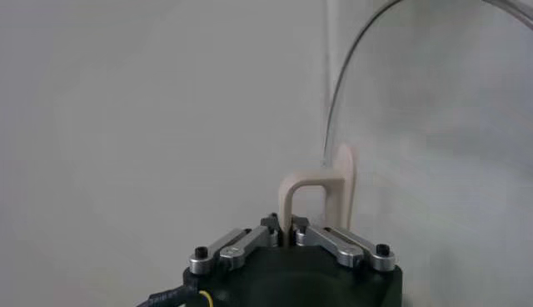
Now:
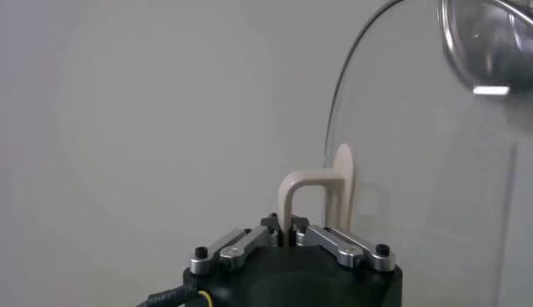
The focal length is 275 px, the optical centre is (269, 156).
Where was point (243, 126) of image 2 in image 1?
[65, 56]
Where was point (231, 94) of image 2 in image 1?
[44, 19]
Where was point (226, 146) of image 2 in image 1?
[49, 80]
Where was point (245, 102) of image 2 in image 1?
[62, 28]
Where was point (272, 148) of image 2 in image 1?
[102, 78]
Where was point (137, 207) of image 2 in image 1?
out of view
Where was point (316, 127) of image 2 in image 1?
[145, 52]
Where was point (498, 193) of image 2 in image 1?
[320, 105]
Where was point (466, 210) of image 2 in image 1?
[297, 124]
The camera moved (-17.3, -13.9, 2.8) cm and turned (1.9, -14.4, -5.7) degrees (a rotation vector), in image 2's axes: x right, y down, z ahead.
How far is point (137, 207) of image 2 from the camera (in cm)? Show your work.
Match in image 1: out of view, so can't triangulate
Depth: about 65.1 cm
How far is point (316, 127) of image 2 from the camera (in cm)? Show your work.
Match in image 1: (145, 52)
Lens distortion: small
Corrected for the turn = (145, 52) rotated by (-1.9, 14.4, 5.7) degrees = (231, 62)
Parallax in x = 231 - 316 = -85 px
Pixels from centre = 231 - 269 = -38 px
Depth = (focal length * move right - pixels from centre * move ahead) / parallax = (275 * (-17.3) - (-38) * 2.8) / (-85) = (-4757.5 - (-106.4)) / (-85) = -4651.1 / (-85) = 54.7 cm
